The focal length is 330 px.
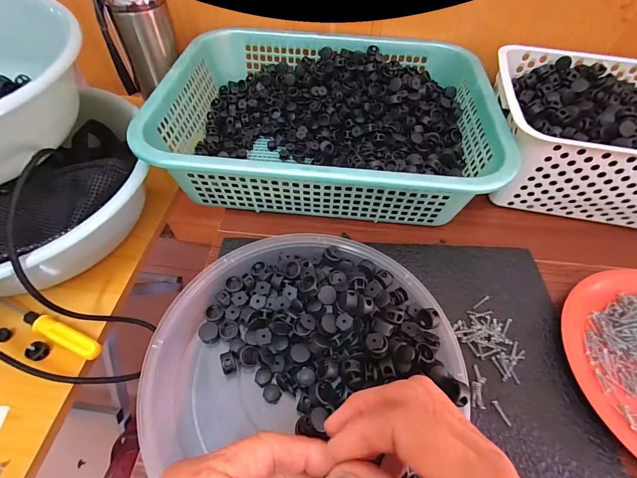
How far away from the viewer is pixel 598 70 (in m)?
0.40

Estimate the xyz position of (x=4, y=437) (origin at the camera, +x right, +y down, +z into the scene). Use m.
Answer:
(-0.274, 0.173, 0.288)

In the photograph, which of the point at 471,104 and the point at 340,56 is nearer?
the point at 471,104

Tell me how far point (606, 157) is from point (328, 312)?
0.31m

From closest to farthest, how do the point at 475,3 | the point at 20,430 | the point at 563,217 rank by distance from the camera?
the point at 20,430, the point at 563,217, the point at 475,3

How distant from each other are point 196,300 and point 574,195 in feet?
1.35

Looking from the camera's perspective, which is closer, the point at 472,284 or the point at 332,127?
the point at 472,284

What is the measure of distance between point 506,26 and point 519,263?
1.102ft

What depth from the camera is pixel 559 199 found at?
1.240 feet

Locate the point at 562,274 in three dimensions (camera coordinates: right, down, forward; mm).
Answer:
(263, 38, 358)

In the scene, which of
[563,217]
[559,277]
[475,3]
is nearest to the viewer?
[559,277]

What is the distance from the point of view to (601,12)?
42.0 cm

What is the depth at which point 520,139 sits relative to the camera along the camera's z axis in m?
0.34

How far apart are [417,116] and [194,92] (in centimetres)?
29.1

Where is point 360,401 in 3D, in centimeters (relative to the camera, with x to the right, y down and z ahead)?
(2.2, 8.7, 17.7)

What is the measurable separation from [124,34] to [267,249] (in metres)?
0.34

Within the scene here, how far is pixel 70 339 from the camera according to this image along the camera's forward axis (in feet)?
1.07

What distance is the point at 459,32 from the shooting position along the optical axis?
0.47 metres

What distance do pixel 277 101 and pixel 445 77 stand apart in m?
0.24

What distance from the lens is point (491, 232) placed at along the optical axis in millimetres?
414

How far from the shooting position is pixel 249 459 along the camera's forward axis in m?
0.16

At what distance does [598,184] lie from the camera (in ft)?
1.14

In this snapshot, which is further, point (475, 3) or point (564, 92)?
point (475, 3)
